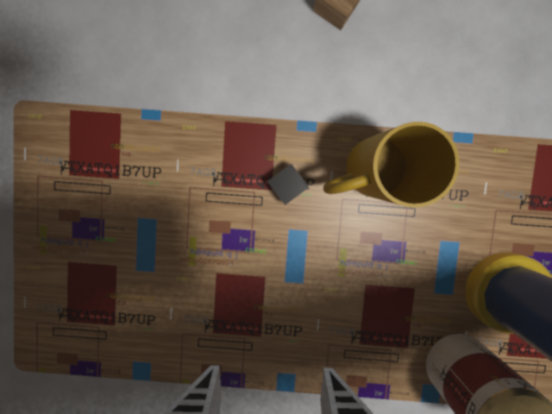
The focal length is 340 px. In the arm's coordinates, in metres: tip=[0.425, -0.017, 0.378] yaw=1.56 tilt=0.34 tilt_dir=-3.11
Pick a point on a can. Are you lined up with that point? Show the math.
Can: at (479, 379)
Where the gripper would land: (277, 234)
Gap right in the picture ≈ 0.193 m
Gap up in the picture ≈ -0.119 m
Picture right, in the arm's axes = (cos(yaw), sin(yaw)) = (cos(1.56), sin(1.56)) = (0.011, 1.000)
Picture up, in the arm's axes = (-sin(yaw), cos(yaw)) = (-1.000, 0.011)
Move = gap right × picture right + gap up × picture up = 0.193 × (0.011, 1.000) + (-0.119) × (-1.000, 0.011) = (0.121, 0.192) m
New position = tip + move = (0.425, -0.017) + (0.121, 0.192) = (0.546, 0.175) m
Length of the move = √(0.121² + 0.192²) = 0.227 m
Lined up (within 0.02 m)? 0.227 ≥ 0.02, so no
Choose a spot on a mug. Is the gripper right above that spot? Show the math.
Mug: at (402, 166)
Where the gripper would land: (277, 234)
Gap right in the picture ≈ 0.137 m
Gap up in the picture ≈ 0.080 m
Picture right, in the arm's axes = (cos(yaw), sin(yaw)) = (cos(1.56), sin(1.56)) = (0.011, 1.000)
Picture up, in the arm's axes = (-sin(yaw), cos(yaw)) = (-1.000, 0.011)
Move = gap right × picture right + gap up × picture up = 0.137 × (0.011, 1.000) + 0.080 × (-1.000, 0.011) = (-0.078, 0.138) m
New position = tip + move = (0.425, -0.017) + (-0.078, 0.138) = (0.347, 0.121) m
Length of the move = √((-0.078)² + 0.138²) = 0.159 m
Lined up (within 0.02 m)? 0.159 ≥ 0.02, so no
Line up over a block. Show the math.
Block: at (288, 184)
Where the gripper would land: (277, 234)
Gap right in the picture ≈ 0.010 m
Gap up in the picture ≈ 0.058 m
Picture right, in the arm's axes = (cos(yaw), sin(yaw)) = (cos(1.56), sin(1.56)) = (0.011, 1.000)
Picture up, in the arm's axes = (-sin(yaw), cos(yaw)) = (-1.000, 0.011)
Move = gap right × picture right + gap up × picture up = 0.010 × (0.011, 1.000) + 0.058 × (-1.000, 0.011) = (-0.058, 0.011) m
New position = tip + move = (0.425, -0.017) + (-0.058, 0.011) = (0.367, -0.006) m
Length of the move = √((-0.058)² + 0.011²) = 0.059 m
Already lined up (within 0.02 m)? 0.059 ≥ 0.02, so no
